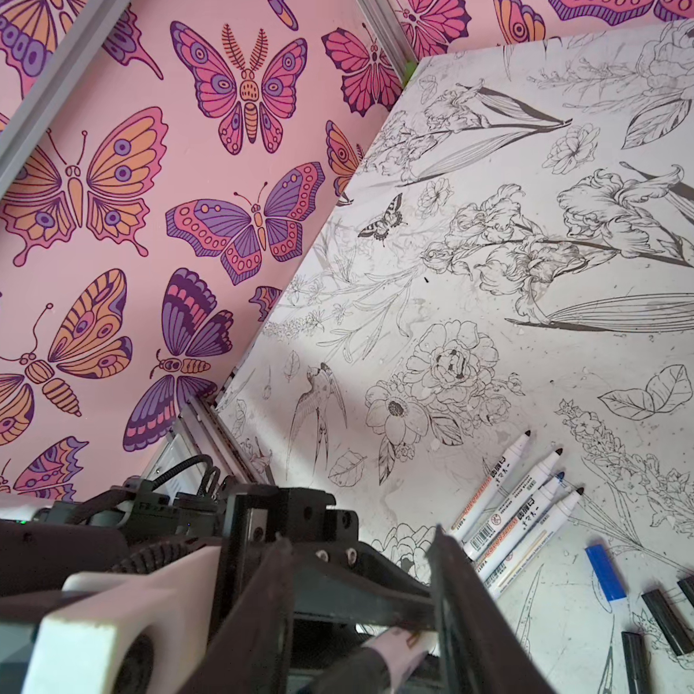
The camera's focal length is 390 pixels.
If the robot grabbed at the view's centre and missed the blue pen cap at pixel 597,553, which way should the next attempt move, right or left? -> Right
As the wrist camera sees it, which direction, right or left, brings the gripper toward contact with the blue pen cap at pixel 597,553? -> Right
